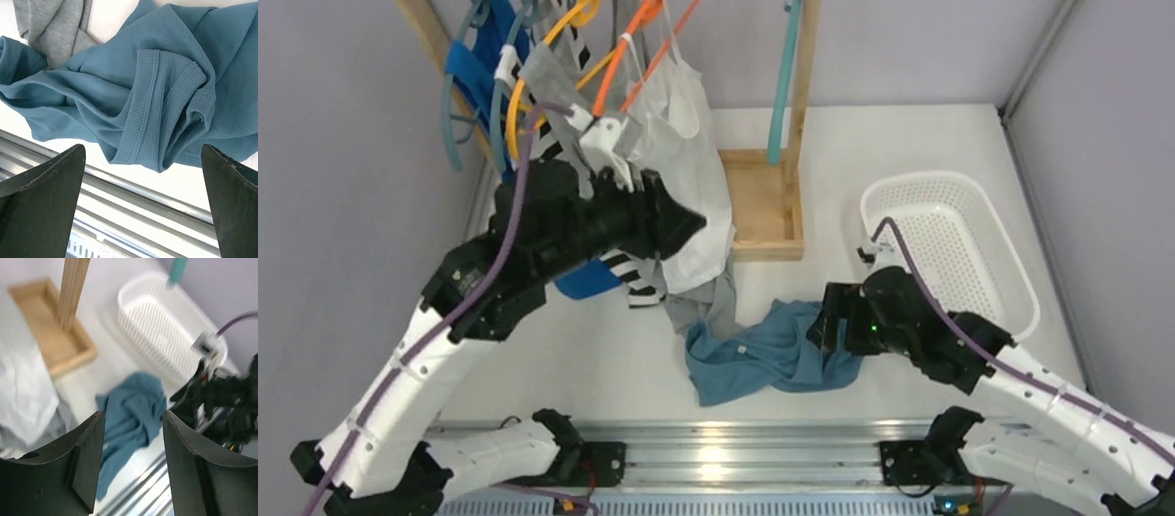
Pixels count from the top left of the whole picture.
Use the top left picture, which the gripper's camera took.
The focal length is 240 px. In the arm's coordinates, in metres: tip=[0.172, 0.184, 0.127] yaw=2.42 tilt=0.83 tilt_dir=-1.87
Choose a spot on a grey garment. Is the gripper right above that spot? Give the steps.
Grey garment: pixel (56, 6)
Spot straight below the gripper: (172, 131)
Offset right in the picture: about -0.145 m
Offset up in the picture: about 0.125 m
Picture right, in the arm's axes = (cos(yaw), sin(yaw)) = (cos(2.42), sin(2.42)) = (-0.751, 0.661)
Picture up, in the arm's axes = (-sin(yaw), cos(yaw)) = (-0.661, -0.751)
Move = offset right * picture right + offset up * picture up = -0.145 * (-0.751, 0.661) + 0.125 * (-0.661, -0.751) = (0.026, -0.190) m
Target = tip + move = (0.172, 0.184) + (0.026, -0.190) = (0.198, -0.006) m
Distance to move = sqrt(0.026^2 + (-0.190)^2) = 0.192 m
Lined up (within 0.02 m)? 0.192 >= 0.02, so no
